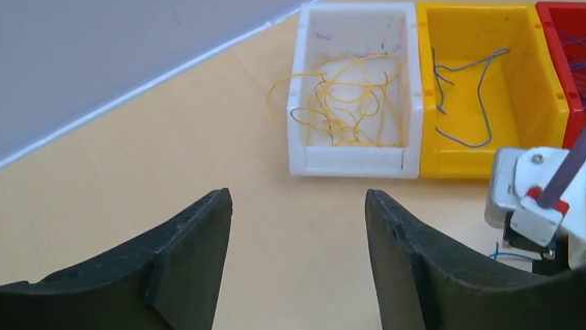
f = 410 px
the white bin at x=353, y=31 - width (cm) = 12
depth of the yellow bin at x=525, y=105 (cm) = 41
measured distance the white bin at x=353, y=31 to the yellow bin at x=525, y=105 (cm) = 20
